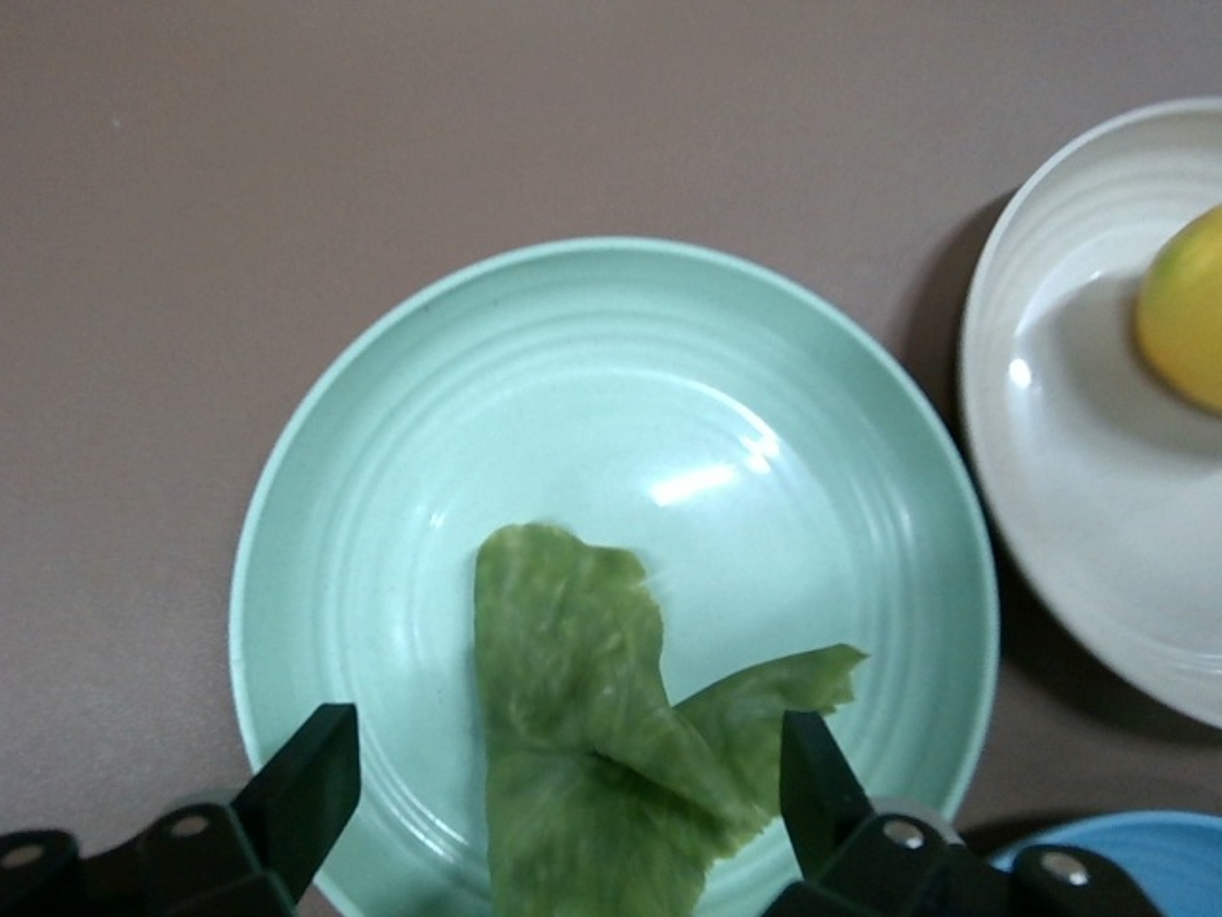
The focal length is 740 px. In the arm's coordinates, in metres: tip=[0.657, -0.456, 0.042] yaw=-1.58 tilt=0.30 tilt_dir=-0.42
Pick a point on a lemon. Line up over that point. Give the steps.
Lemon: at (1180, 287)
Spot straight below the gripper: (565, 729)
Gap right in the picture: about 0.180 m
Gap up in the picture: about 0.118 m
Picture right, in the arm's axes = (cos(yaw), sin(yaw)) = (cos(-1.58), sin(-1.58)) = (-0.009, -1.000)
Picture up, in the arm's axes = (-sin(yaw), cos(yaw)) = (1.000, -0.009)
Move = gap right * picture right + gap up * picture up = 0.180 * (-0.009, -1.000) + 0.118 * (1.000, -0.009) = (0.116, -0.181) m
Goal = tip + move = (0.657, -0.456) + (0.116, -0.181) = (0.773, -0.637) m
Length of the move = sqrt(0.116^2 + (-0.181)^2) = 0.215 m
Lined up already (within 0.02 m)? 0.215 >= 0.02, so no
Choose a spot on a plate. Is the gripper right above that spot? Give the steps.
Plate: at (1096, 467)
Spot straight below the gripper: (565, 729)
Gap right in the picture: about 0.173 m
Gap up in the picture: about 0.071 m
Picture right, in the arm's axes = (cos(yaw), sin(yaw)) = (cos(-1.58), sin(-1.58)) = (-0.009, -1.000)
Picture up, in the arm's axes = (-sin(yaw), cos(yaw)) = (1.000, -0.009)
Move = gap right * picture right + gap up * picture up = 0.173 * (-0.009, -1.000) + 0.071 * (1.000, -0.009) = (0.069, -0.174) m
Goal = tip + move = (0.657, -0.456) + (0.069, -0.174) = (0.726, -0.630) m
Length of the move = sqrt(0.069^2 + (-0.174)^2) = 0.187 m
Lined up (within 0.02 m)? 0.187 >= 0.02, so no
